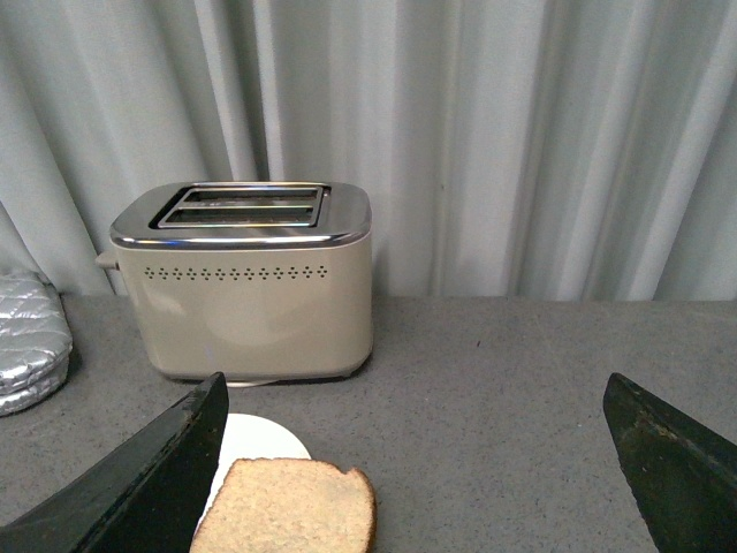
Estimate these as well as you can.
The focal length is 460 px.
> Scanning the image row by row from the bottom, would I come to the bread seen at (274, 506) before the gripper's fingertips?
Yes
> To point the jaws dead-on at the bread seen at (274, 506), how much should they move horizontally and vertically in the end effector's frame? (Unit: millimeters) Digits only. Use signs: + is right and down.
[-82, 260]
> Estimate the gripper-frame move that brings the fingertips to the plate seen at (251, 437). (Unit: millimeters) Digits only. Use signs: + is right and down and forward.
[-120, 274, 225]
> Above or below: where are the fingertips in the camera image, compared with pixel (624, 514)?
Above
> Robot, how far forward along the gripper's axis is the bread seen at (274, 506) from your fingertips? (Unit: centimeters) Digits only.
14.4
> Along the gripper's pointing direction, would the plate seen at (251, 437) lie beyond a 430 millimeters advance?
No
